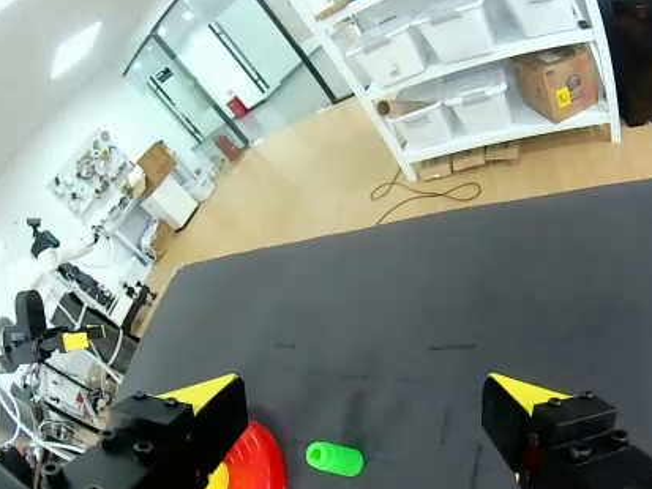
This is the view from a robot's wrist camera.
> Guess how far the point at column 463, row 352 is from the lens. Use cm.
Approx. 27.3 cm.
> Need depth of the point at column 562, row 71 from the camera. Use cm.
Approx. 93.9 cm.
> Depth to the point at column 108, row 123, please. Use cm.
Approx. 378.4 cm.
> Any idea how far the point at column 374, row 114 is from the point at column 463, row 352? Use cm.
Approx. 140.4 cm.
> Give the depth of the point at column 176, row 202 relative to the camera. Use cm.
Approx. 378.8 cm.
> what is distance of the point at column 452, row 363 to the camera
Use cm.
Approx. 27.3 cm.
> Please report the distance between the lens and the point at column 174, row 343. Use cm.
Approx. 62.0 cm.
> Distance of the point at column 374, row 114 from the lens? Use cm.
Approx. 147.9 cm.
